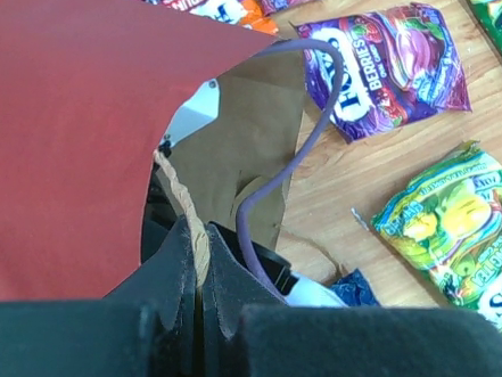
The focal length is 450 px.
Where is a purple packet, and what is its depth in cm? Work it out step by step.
Location: (404, 73)
Edge pixels: (369, 12), (399, 125)
Size in the image = sqrt((399 - 369)^2 + (125 - 12)^2) = 117 px
Physical size: about 11.9 cm
Depth = focal length * physical size / size in the image = 450 * 11.9 / 117 = 45.8 cm
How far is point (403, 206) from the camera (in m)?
0.412
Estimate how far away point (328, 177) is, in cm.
43.9
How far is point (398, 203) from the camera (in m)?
0.416
